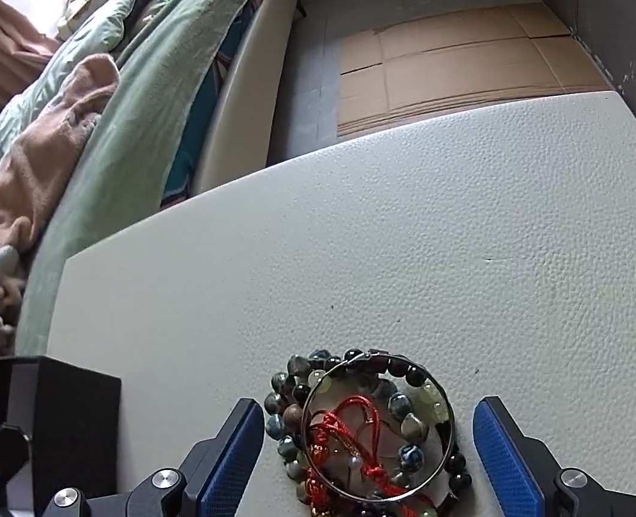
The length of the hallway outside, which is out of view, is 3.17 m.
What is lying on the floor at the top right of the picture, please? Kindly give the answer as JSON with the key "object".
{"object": "flattened cardboard"}
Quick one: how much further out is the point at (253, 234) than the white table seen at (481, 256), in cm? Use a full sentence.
Subtracting the depth of the white table seen at (481, 256) from that of the point at (253, 234) gives 6.0 centimeters.
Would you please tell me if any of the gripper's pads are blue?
Yes, the gripper's pads are blue.
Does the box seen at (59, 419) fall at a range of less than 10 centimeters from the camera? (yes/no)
no
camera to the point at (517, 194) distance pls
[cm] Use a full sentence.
From the viewpoint of this photo, the point at (517, 194) is 13.5 centimeters away.
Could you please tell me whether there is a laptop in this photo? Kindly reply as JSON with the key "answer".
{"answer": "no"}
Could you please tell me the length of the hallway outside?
3.17 m
